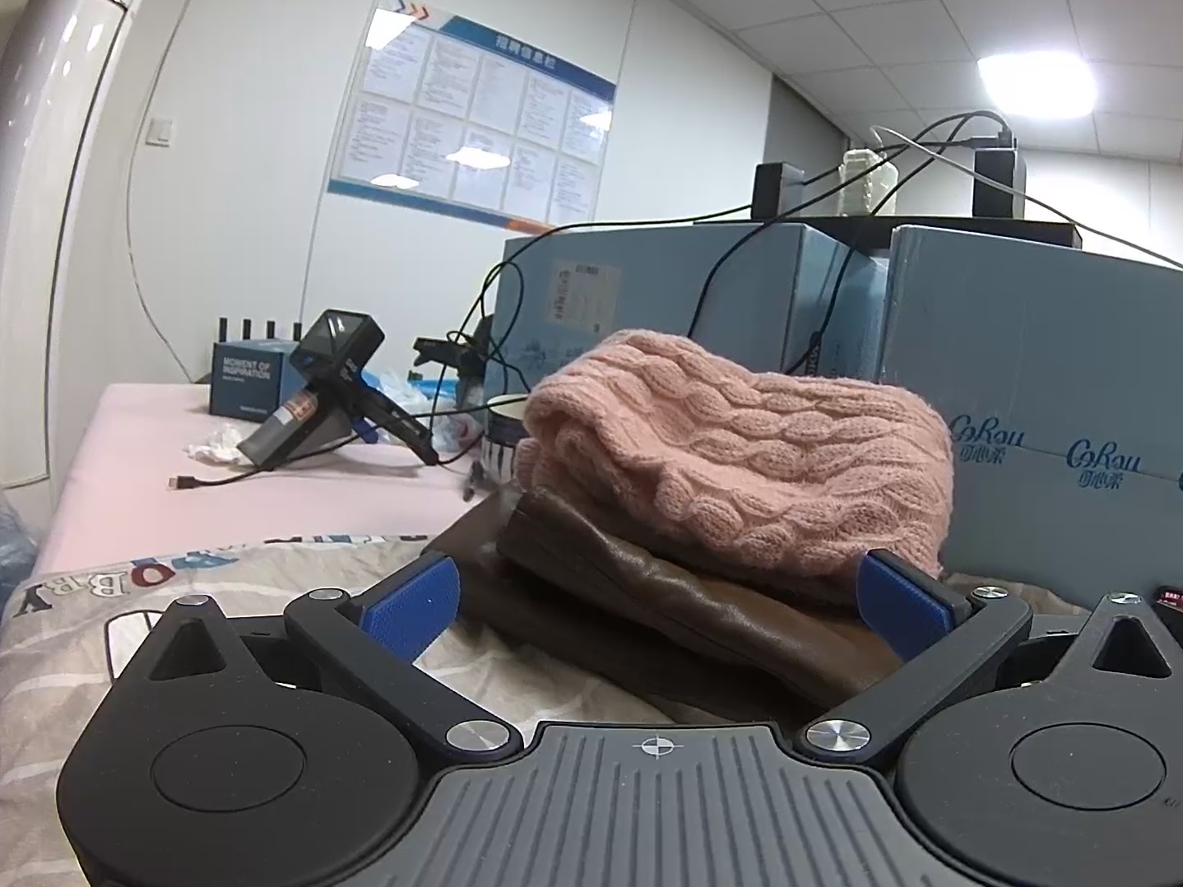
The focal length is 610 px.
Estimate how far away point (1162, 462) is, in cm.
30.7
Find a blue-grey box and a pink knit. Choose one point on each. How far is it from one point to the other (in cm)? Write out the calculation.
Blue-grey box: pixel (591, 284), depth ~ 66.4 cm
Pink knit: pixel (783, 473), depth ~ 31.3 cm
Offset in the image plane ~ 22.0 cm
Depth offset = 66.4 - 31.3 = 35.1 cm
Distance = sqrt(offset in the image plane**2 + depth offset**2) = sqrt(22.0**2 + 35.1**2) = 41.4 cm
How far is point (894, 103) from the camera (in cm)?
325.5
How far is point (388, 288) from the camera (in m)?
2.045
